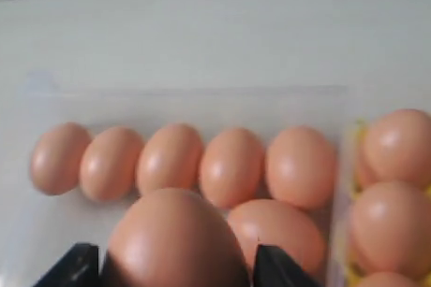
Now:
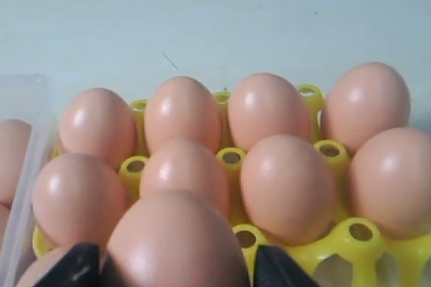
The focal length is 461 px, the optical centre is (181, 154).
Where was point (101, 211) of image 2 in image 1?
[426, 244]
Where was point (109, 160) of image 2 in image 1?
[421, 185]
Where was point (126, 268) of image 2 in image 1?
moved
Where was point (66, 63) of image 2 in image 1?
[328, 57]
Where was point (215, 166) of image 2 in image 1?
out of view
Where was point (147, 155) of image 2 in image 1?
out of view
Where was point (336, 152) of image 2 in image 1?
out of view
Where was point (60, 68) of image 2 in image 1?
[323, 63]
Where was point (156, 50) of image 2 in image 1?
out of view
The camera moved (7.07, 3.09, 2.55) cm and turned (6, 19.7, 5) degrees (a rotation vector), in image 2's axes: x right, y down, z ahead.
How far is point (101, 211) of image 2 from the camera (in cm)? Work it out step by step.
In image 1: (426, 244)
Lens distortion: small
With the camera's turn undone = (426, 244) rotated by (-6, -19.7, -5) degrees = (259, 269)
Shift in x = 259 − 101 = 158 px
Pixels from centre = 259 − 181 = 78 px
Depth = (focal length × move right − pixels from centre × move ahead) ÷ shift = (461 × 7.07 − 78 × 2.55) ÷ 158 = (3259.27 − 198.9) ÷ 158 = 3060.37 ÷ 158 = 19.4 cm
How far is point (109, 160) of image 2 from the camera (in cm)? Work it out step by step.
In image 1: (421, 185)
Lens distortion: small
With the camera's turn undone = (421, 185) rotated by (-6, -19.7, -5) degrees = (249, 216)
Shift in x = 249 − 109 = 140 px
Pixels from centre = 249 − 181 = 68 px
Depth = (focal length × move right − pixels from centre × move ahead) ÷ shift = (461 × 7.07 − 68 × 2.55) ÷ 140 = (3259.27 − 173.4) ÷ 140 = 3085.87 ÷ 140 = 22.0 cm
